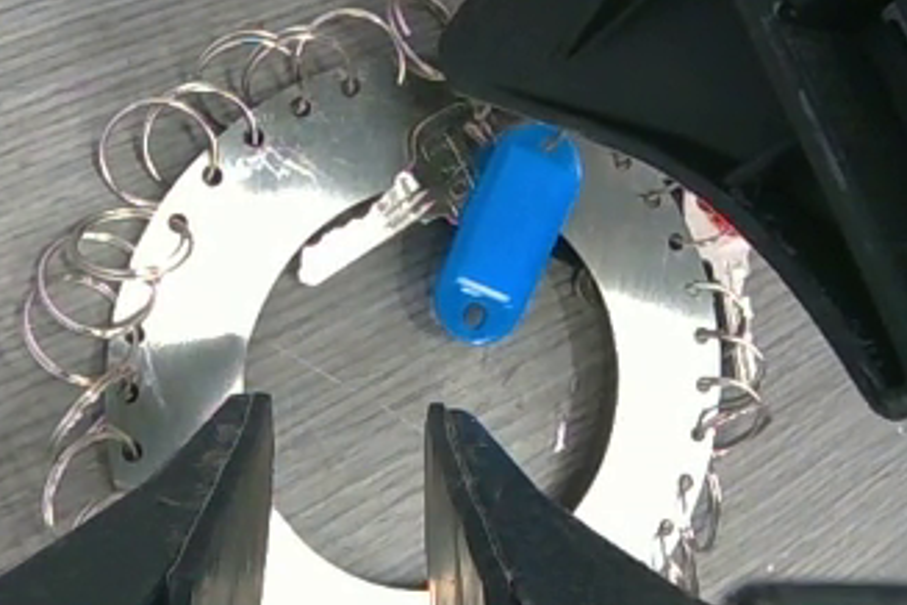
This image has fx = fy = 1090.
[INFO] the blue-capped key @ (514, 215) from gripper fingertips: 3.7 inches
